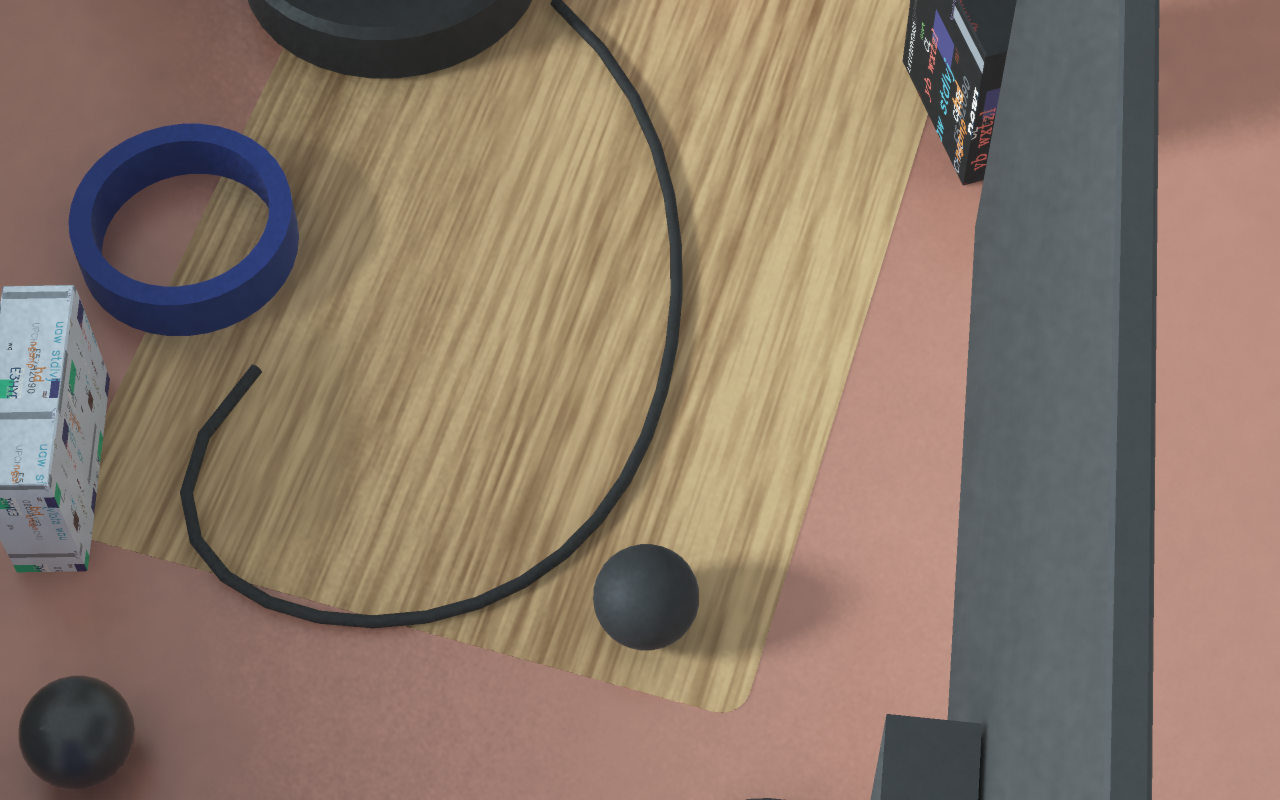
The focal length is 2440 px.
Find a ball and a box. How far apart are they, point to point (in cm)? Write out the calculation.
Ball: pixel (646, 597), depth ~ 92.8 cm
Box: pixel (49, 427), depth ~ 93.1 cm
Offset in the image plane ~ 23.6 cm
Depth offset = 93.1 - 92.8 = 0.3 cm
Total distance = sqrt(offset in the image plane**2 + depth offset**2) = sqrt(23.6**2 + 0.3**2) = 23.6 cm
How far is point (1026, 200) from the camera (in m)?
0.67
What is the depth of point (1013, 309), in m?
0.68
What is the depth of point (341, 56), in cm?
109.3
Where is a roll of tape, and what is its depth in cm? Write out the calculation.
Pixel: (162, 163)
Edge pixels: (77, 260), (291, 199)
Span in pixels = sqrt((291 - 77)**2 + (260 - 199)**2) = 223 px
Physical span ~ 9.3 cm
Depth = focal length * physical span / span in pixels = 2440 * 9.3 / 223 = 101.8 cm
